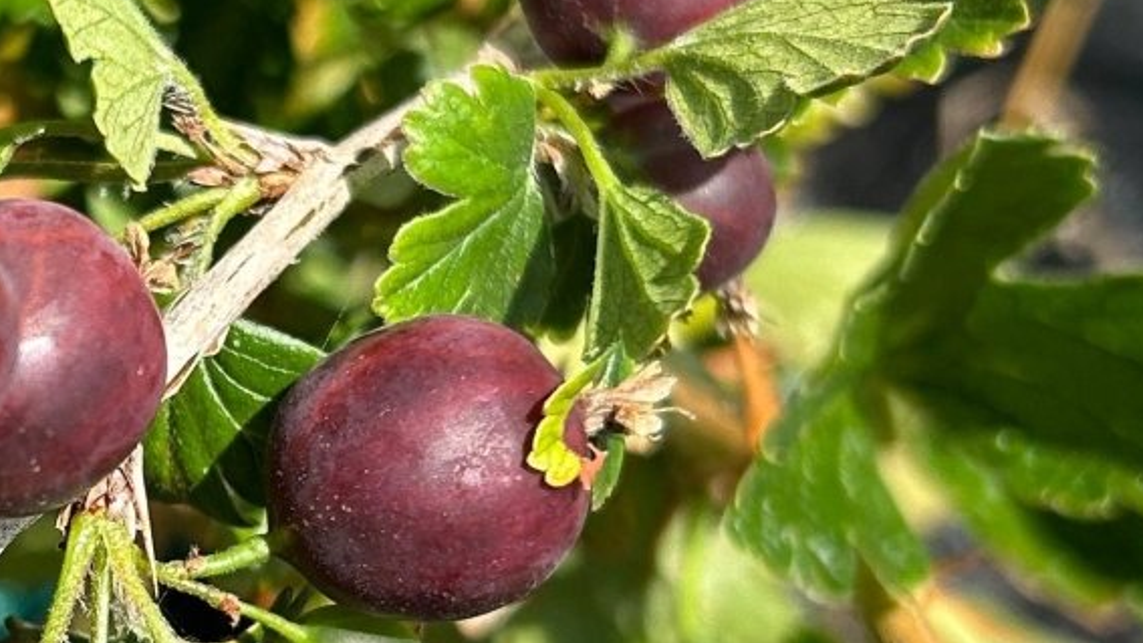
The spot at pixel x=472, y=426 and the dark red gooseberry @ x=422, y=472 sit about 0.3 cm from each other.
The dark red gooseberry @ x=422, y=472 sits 15.4 cm from the camera.
The berry cluster @ x=77, y=396 lies at a distance from the spot at pixel x=388, y=583 of about 1.9 cm.
The camera sees the berry cluster @ x=77, y=396 at a depth of 14.8 cm.
The spot at pixel x=1047, y=363 and the spot at pixel x=367, y=428 sit about 6.6 cm from each other.
Between the spot at pixel x=1047, y=363 and the spot at pixel x=472, y=426, the one more in the foreground is the spot at pixel x=472, y=426.
